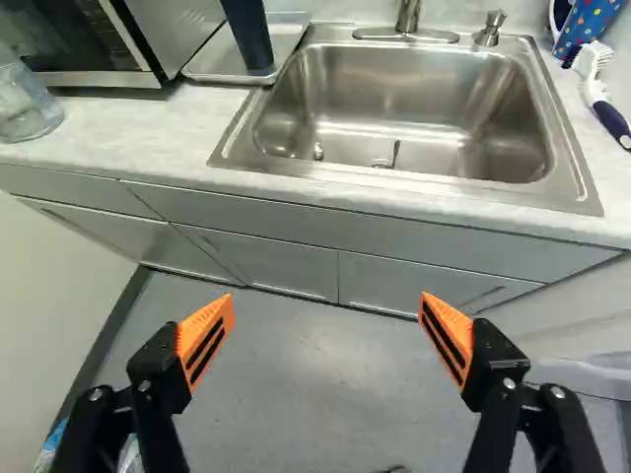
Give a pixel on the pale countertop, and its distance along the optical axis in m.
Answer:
(149, 128), 0.487 m

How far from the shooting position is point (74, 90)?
0.580 meters

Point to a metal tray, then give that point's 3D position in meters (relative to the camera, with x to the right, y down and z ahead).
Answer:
[212,61], at (-0.266, -0.441, 0.557)

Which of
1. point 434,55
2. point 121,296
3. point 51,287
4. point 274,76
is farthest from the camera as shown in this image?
point 121,296

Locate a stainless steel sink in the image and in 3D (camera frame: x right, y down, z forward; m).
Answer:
[423,89], at (0.270, -0.426, 0.634)

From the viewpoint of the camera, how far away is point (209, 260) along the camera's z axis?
2.862 ft

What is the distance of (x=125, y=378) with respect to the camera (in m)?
1.073

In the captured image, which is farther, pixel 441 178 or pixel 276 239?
pixel 276 239

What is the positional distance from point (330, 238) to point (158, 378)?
0.423 metres

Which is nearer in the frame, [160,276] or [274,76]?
[274,76]

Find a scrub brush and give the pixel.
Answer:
(595, 91)

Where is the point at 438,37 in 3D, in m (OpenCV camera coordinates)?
(0.281, -0.512, 0.568)

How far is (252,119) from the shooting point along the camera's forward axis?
18.95 inches

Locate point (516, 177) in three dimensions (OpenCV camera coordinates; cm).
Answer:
(38.6, -13.7, 46.7)

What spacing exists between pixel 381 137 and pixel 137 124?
2.047 ft

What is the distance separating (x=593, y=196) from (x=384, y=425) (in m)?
1.018

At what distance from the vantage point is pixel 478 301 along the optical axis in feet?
2.241

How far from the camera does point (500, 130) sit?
56.5 cm

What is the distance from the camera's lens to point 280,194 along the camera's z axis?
1.317 feet

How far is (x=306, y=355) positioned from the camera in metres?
1.081

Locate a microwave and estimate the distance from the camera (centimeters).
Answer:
[176, 34], 49.8 centimeters

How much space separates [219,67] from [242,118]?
0.187 m
